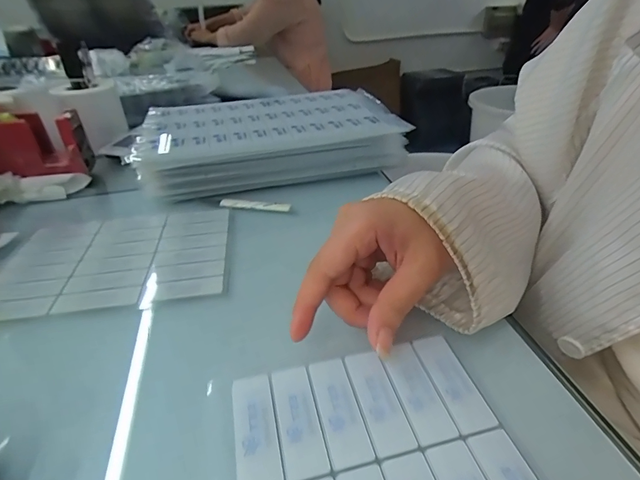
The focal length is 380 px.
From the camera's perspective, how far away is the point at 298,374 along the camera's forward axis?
222 millimetres

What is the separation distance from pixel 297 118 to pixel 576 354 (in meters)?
0.361

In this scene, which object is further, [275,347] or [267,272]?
[267,272]

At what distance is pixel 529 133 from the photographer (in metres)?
0.294

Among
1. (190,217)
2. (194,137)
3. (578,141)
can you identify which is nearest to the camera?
(578,141)

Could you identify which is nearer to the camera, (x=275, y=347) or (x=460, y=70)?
(x=275, y=347)

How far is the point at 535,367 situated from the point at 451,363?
0.051 metres

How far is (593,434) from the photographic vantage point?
197 mm

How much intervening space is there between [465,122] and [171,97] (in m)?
2.004

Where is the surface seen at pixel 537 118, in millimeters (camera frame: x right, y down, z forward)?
(161, -90, 284)

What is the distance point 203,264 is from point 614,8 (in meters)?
0.330

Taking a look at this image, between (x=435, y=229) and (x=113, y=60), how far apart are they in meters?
1.330

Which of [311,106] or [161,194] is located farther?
[311,106]

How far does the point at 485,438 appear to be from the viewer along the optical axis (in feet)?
0.620

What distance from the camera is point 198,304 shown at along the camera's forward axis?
28.1 cm

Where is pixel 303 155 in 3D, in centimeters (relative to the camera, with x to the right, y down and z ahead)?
(-1.8, -9.1, 41.0)

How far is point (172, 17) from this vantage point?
201.6cm

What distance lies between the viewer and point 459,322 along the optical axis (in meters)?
0.252

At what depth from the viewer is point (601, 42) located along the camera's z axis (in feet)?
0.791

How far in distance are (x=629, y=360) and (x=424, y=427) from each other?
0.140m

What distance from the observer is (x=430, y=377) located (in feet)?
0.713

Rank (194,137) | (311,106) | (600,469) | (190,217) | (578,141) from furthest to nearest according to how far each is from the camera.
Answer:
(311,106) → (194,137) → (190,217) → (578,141) → (600,469)

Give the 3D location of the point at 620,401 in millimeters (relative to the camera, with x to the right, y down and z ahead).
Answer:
(218, 117, 278)
